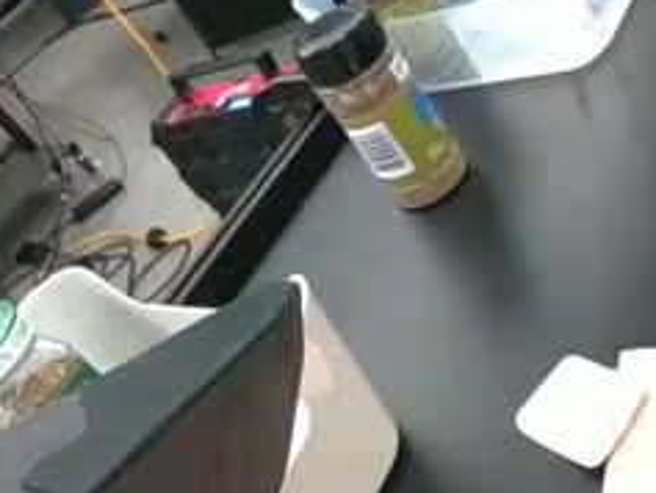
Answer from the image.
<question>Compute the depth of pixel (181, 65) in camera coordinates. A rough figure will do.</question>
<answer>12 feet</answer>
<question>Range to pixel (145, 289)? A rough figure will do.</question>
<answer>8 feet</answer>
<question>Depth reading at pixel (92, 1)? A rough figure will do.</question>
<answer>16 feet</answer>
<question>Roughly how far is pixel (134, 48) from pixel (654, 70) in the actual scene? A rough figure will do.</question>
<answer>13 feet</answer>
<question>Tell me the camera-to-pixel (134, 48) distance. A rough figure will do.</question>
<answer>14 feet</answer>
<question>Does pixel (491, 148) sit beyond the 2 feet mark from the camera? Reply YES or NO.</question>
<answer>NO</answer>
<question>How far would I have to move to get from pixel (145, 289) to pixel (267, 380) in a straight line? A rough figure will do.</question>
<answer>8 feet</answer>
